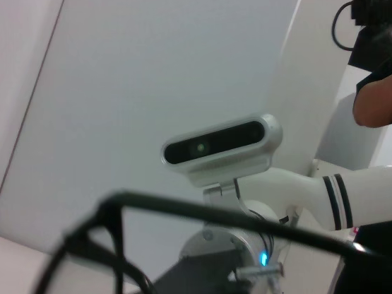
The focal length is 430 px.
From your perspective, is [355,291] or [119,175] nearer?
[119,175]

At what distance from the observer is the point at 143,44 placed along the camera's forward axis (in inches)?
30.06

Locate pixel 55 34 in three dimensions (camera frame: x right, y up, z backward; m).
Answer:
(-0.247, 0.199, -0.771)

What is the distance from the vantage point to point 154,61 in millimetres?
762

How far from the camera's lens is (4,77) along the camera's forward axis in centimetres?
66.5

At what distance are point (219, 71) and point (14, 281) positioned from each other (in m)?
0.463

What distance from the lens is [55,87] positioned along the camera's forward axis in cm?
77.4

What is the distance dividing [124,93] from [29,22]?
0.186 metres

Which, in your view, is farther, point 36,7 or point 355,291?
point 355,291

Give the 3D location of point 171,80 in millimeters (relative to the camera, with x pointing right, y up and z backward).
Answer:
(-44, 118, -760)

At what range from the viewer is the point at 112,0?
2.518ft

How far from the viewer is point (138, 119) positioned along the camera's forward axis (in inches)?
30.08

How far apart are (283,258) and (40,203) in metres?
1.232

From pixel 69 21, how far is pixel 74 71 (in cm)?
8.9

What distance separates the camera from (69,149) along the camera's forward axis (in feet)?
2.533

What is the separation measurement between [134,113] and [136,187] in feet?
0.429

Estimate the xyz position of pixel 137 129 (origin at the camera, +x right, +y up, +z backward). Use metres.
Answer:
(-0.104, 0.032, -0.764)

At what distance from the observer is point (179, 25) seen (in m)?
0.759

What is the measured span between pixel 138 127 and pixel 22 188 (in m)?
0.236

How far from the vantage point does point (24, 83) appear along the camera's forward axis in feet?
2.408
